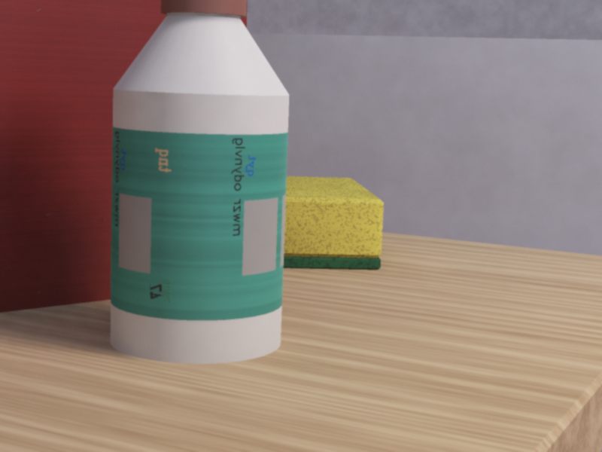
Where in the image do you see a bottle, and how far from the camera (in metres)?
(199,192), 0.350 metres

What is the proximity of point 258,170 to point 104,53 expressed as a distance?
0.115 meters

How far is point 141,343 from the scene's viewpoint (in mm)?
362

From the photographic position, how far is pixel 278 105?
362 millimetres

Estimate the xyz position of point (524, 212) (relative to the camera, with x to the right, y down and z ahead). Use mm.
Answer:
(187, -11, 883)

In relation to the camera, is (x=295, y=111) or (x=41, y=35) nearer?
(x=41, y=35)

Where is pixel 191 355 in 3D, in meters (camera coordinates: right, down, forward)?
(-0.037, 0.044, 0.358)

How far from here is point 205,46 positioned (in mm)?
354

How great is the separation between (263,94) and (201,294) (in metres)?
0.071

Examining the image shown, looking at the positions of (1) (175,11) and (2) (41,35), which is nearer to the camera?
(1) (175,11)

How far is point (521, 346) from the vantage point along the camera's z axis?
1.309 feet

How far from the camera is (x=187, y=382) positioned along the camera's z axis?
1.106ft

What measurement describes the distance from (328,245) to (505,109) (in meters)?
0.391

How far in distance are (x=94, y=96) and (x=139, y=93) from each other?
0.294ft

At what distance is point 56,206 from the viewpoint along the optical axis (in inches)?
16.95

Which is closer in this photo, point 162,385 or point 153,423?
point 153,423

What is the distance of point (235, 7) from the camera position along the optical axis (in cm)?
36.3

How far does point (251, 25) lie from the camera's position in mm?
3121
